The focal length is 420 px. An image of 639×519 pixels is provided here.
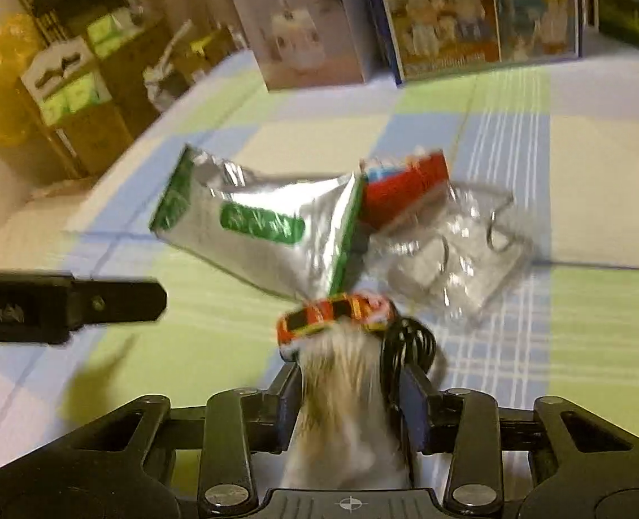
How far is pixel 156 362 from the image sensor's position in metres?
0.25

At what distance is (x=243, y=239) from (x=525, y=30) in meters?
0.36

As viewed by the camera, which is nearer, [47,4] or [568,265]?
[568,265]

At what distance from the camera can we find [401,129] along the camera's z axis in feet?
1.16

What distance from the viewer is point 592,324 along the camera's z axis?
18.2 cm

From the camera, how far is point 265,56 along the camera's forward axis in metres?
0.46

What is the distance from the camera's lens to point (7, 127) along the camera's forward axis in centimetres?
118.2

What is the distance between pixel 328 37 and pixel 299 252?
28.4 cm

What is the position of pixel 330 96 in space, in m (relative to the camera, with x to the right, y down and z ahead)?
(0.010, -0.180, 0.442)

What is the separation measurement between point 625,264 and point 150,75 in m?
1.17

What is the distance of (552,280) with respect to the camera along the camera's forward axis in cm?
20.8

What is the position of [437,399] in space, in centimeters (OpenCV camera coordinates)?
(2.8, 3.3, 9.4)

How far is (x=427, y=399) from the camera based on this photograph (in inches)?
3.75

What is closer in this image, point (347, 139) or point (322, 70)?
point (347, 139)

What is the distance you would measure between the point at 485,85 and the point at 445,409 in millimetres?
378

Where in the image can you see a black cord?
[407,339]

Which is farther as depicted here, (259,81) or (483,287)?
(259,81)

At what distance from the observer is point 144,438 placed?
71mm
